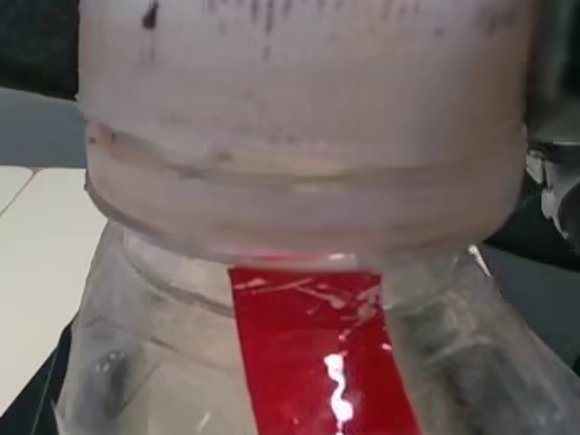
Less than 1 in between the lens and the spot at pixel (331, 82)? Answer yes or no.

No.

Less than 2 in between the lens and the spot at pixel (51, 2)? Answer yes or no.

No.

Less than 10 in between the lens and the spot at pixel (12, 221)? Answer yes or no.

No.

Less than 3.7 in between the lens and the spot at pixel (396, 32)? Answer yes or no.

Yes.

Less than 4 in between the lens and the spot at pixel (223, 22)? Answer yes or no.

Yes.

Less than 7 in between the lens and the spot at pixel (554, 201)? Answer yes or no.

No.

